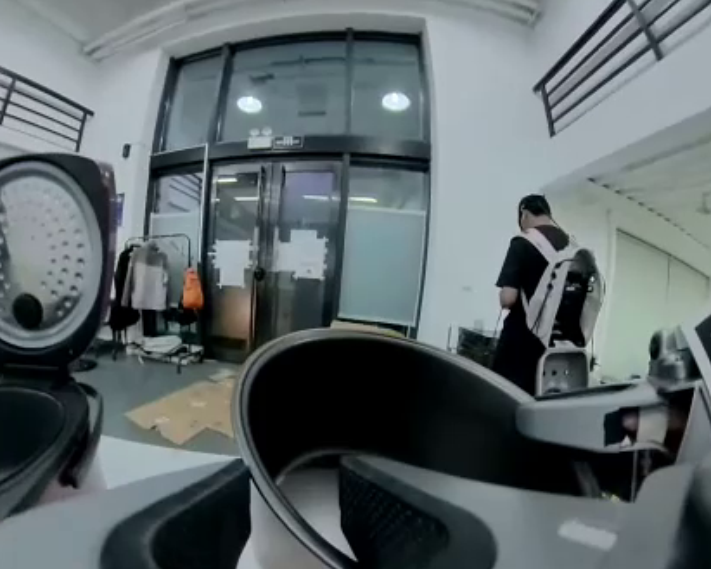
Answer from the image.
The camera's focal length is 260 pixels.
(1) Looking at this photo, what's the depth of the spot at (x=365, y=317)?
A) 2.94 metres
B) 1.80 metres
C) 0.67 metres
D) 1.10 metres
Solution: A) 2.94 metres
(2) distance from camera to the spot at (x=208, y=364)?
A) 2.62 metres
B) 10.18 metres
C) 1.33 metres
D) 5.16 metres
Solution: A) 2.62 metres
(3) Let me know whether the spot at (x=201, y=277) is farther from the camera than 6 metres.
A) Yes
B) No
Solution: B) No
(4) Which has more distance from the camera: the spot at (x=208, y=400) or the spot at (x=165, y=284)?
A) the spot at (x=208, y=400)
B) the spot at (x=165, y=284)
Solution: B) the spot at (x=165, y=284)
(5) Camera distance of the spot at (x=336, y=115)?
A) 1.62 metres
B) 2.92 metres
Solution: B) 2.92 metres
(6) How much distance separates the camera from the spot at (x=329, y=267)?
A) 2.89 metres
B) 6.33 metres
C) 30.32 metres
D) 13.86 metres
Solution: A) 2.89 metres
